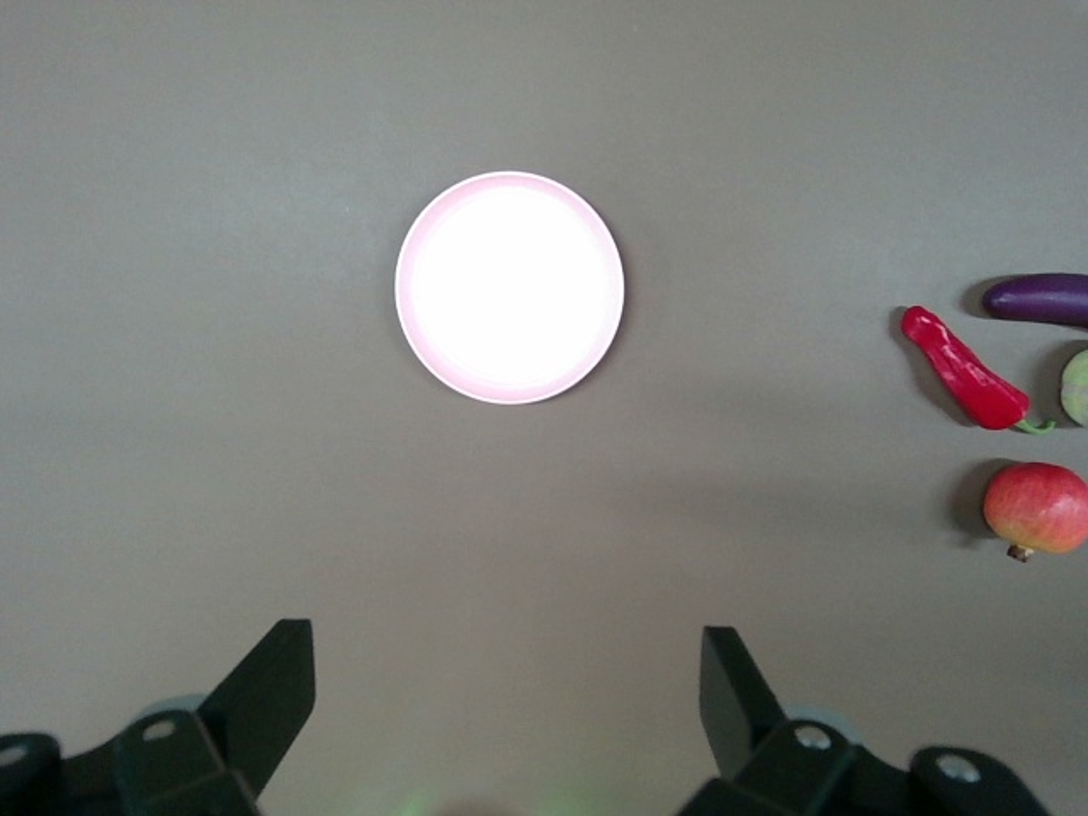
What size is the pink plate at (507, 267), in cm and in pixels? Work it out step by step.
Actual span ≈ 19.9 cm
Opposite edges: (510, 172), (510, 403)
Span in pixels = 403 − 172 = 231 px
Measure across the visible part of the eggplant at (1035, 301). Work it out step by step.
Actual span ≈ 3.8 cm
Opposite edges: (1034, 320), (1037, 274)
Span in pixels = √((1037 − 1034)² + (320 − 274)²) = 46 px
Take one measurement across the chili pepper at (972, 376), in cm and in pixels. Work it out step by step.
Actual span ≈ 3.4 cm
Opposite edges: (955, 396), (983, 365)
Span in pixels = √((983 − 955)² + (396 − 365)²) = 42 px
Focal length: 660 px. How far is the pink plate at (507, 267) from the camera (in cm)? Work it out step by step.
Depth = focal length × actual span ÷ span in pixels = 660 × 19.9 ÷ 231 = 56.9 cm
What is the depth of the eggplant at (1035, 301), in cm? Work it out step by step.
Depth = focal length × actual span ÷ span in pixels = 660 × 3.8 ÷ 46 = 54.5 cm
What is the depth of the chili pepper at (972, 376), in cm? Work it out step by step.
Depth = focal length × actual span ÷ span in pixels = 660 × 3.4 ÷ 42 = 53.4 cm
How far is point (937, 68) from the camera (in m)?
0.547
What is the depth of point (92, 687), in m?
0.687
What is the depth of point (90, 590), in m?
0.667
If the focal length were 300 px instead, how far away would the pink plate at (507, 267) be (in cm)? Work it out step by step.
Depth = focal length × actual span ÷ span in pixels = 300 × 19.9 ÷ 231 = 25.8 cm
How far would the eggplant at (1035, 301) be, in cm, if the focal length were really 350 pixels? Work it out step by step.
Depth = focal length × actual span ÷ span in pixels = 350 × 3.8 ÷ 46 = 28.9 cm
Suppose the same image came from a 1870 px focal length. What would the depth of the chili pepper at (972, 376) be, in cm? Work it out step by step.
Depth = focal length × actual span ÷ span in pixels = 1870 × 3.4 ÷ 42 = 151.4 cm
